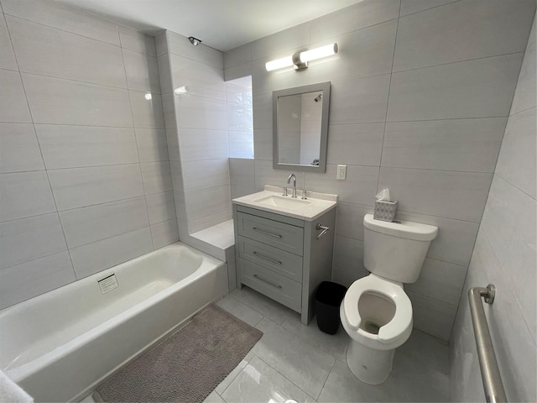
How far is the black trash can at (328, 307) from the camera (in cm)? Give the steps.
Opposite edges: (334, 282), (324, 333)
Actual size ≈ 38.2 cm
Size in the image = sqrt((334 - 324)^2 + (333 - 282)^2) = 52 px
Focal length ≈ 210 px
Depth = focal length * actual size / size in the image = 210 * 38.2 / 52 = 154.3 cm
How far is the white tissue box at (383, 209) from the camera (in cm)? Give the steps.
Opposite edges: (373, 210), (396, 210)
Actual size ≈ 15.8 cm
Size in the image = 396 - 373 = 23 px
Depth = focal length * actual size / size in the image = 210 * 15.8 / 23 = 144.3 cm
